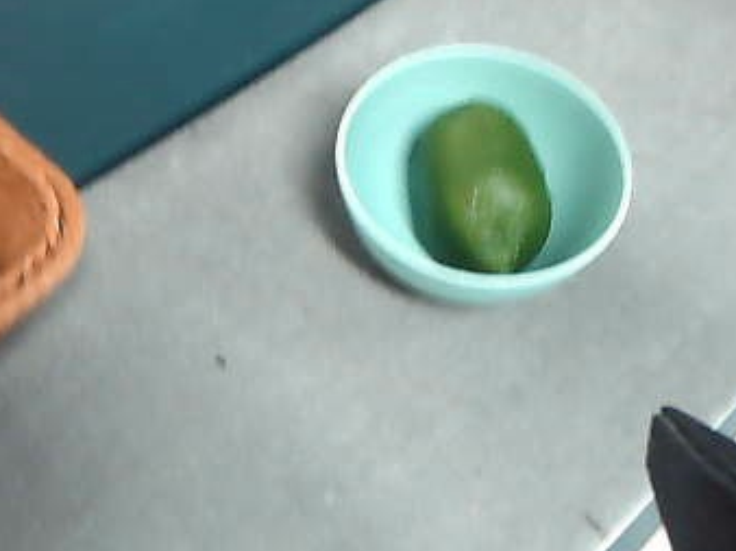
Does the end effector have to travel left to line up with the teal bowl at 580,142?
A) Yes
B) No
B
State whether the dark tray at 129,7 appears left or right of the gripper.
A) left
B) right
A
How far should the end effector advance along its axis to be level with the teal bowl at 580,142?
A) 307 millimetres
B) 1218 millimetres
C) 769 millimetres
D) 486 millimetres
A
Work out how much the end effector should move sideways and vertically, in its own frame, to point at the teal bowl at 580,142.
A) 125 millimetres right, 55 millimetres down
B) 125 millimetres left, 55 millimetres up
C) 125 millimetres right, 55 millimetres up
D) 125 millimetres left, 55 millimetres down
A
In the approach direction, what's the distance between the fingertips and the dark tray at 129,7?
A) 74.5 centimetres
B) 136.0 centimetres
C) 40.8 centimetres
C
